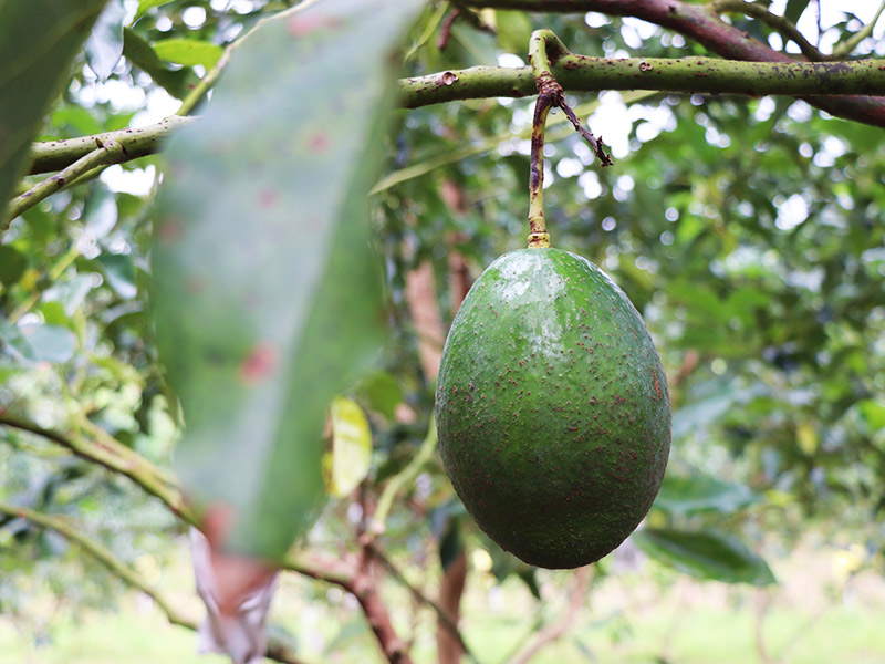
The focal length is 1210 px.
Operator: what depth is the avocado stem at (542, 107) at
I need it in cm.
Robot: 41.2 cm
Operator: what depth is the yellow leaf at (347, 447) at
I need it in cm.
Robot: 71.1 cm
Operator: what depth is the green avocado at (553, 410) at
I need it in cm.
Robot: 43.3 cm
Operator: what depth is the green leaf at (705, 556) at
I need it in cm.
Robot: 75.8 cm
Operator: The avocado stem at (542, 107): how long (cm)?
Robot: 7.5 cm
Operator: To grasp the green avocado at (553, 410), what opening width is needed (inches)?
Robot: 3.4 in
